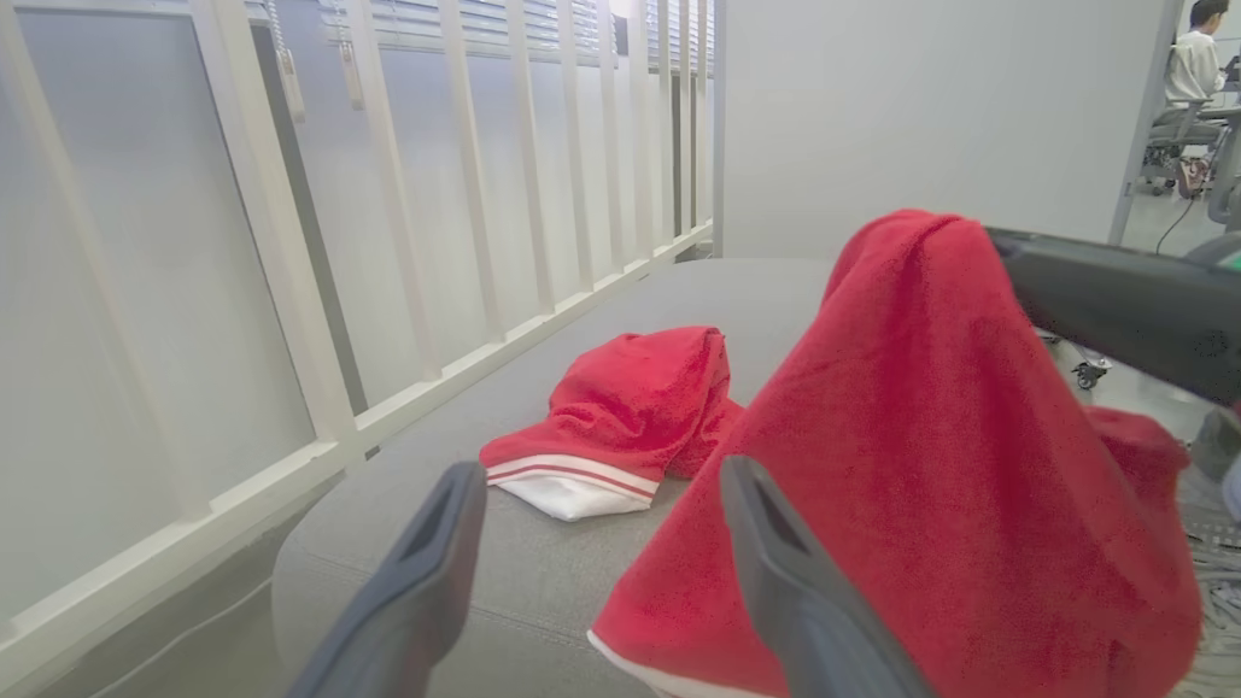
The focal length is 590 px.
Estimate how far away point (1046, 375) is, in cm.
13.8
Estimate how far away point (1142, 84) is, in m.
1.051
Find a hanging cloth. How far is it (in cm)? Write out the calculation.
Location: (926, 481)
Endpoints: (742, 409), (1165, 696)
Span in pixels = sqrt((1165 - 742)^2 + (696 - 409)^2) = 511 px
True span ≈ 14.1 cm
Distance = focal length * true span / span in pixels = 590 * 14.1 / 511 = 16.3 cm
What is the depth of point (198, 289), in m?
0.852
